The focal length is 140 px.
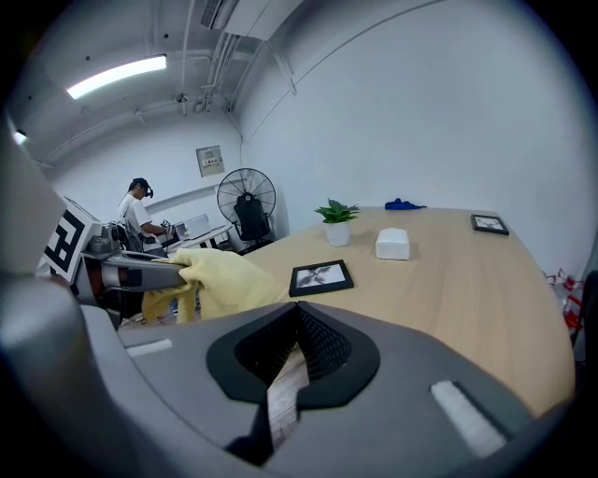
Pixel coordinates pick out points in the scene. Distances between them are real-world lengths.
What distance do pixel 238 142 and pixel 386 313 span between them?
3370 millimetres

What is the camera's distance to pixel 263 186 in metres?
2.005

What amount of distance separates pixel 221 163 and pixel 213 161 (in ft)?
0.564

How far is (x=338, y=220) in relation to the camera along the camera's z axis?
0.471 m

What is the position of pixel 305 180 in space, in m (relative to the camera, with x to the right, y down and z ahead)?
(0.055, -0.601, 1.519)

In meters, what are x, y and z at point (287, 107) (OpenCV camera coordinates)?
(-0.145, -1.429, 1.272)

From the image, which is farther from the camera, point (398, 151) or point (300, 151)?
point (300, 151)

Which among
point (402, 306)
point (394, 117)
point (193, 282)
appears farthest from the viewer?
point (394, 117)

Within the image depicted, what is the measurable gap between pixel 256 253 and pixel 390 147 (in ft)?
3.430

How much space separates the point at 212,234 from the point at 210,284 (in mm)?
1624

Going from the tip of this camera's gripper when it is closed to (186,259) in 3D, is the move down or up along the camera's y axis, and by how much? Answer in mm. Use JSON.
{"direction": "up", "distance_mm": 22}

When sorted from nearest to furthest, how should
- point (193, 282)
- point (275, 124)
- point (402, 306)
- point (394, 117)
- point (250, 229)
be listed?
point (193, 282) < point (402, 306) < point (394, 117) < point (275, 124) < point (250, 229)

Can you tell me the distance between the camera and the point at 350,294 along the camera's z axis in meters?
0.280

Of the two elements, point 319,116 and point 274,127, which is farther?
point 274,127

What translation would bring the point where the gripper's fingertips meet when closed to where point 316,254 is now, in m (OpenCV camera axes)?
(0.065, 0.019, 0.394)

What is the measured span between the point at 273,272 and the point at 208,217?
264.9 cm

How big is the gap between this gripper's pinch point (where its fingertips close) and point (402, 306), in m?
0.235

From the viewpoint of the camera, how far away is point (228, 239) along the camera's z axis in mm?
2513

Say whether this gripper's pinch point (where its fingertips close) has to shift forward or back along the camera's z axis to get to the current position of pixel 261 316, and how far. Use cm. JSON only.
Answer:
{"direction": "back", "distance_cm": 2.5}

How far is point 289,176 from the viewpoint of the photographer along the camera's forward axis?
171.3cm

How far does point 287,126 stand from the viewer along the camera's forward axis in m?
1.396

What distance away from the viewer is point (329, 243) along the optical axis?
564mm

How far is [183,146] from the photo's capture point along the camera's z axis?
188.6cm

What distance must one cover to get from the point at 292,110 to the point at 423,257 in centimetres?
172.6

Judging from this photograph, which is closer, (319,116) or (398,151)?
(398,151)

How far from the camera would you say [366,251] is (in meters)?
0.434

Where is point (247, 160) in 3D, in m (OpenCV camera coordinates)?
(-1.057, -1.481, 2.527)
